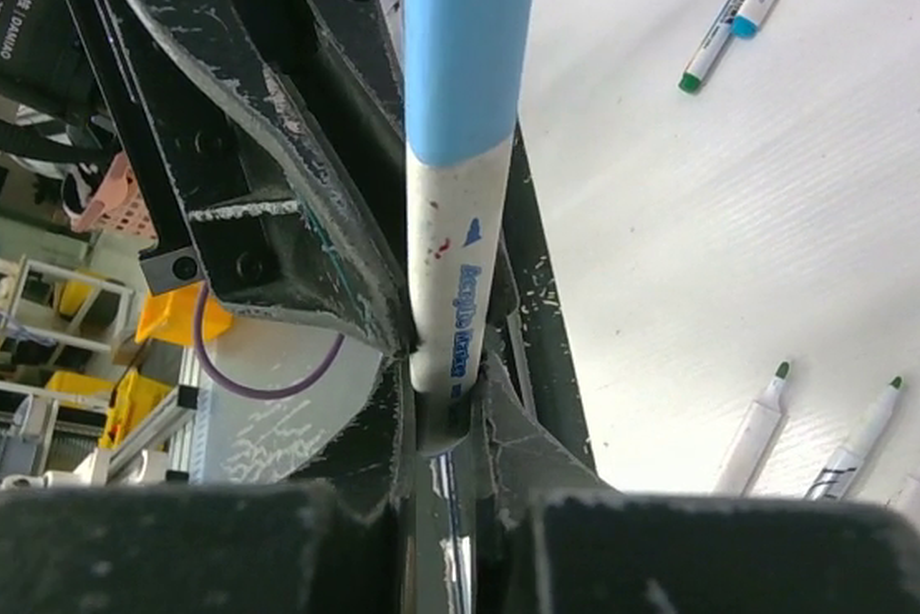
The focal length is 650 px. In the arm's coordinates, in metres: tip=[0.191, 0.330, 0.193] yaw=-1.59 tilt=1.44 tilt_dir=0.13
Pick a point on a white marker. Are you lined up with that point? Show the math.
White marker: pixel (763, 417)
Where the gripper would land if it went straight down: (447, 360)
Error right in the picture: about -0.001 m
Error up in the picture: about 0.022 m (measured parallel to the ground, though from here the point appears below the landing spot)
Picture right, in the arm's axes = (cos(yaw), sin(yaw)) = (cos(-1.59), sin(-1.59)) = (-0.019, -1.000)
Picture up, in the arm's axes = (-sin(yaw), cos(yaw)) = (1.000, -0.019)
Move = error right * picture right + error up * picture up = -0.001 * (-0.019, -1.000) + 0.022 * (1.000, -0.019) = (0.022, 0.001) m
Target = tip + move = (0.191, 0.330) + (0.022, 0.001) = (0.213, 0.331) m
Length of the move = sqrt(0.022^2 + 0.001^2) = 0.022 m
Lined up (within 0.02 m)? 0.022 >= 0.02, so no
